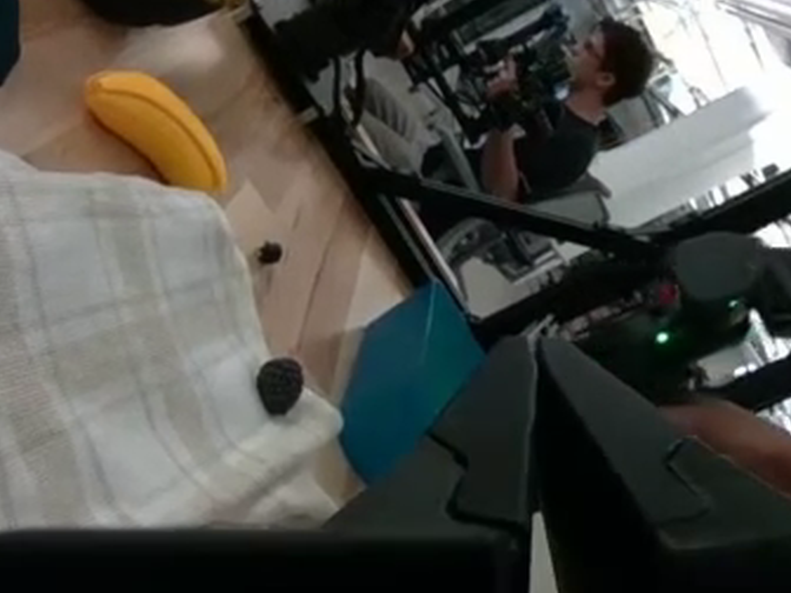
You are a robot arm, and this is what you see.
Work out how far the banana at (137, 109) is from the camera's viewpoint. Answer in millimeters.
Roughly 400 mm.
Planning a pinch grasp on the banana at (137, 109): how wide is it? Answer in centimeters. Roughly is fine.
I'd estimate 3 cm.
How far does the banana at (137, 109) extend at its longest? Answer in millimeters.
Probably 87 mm.
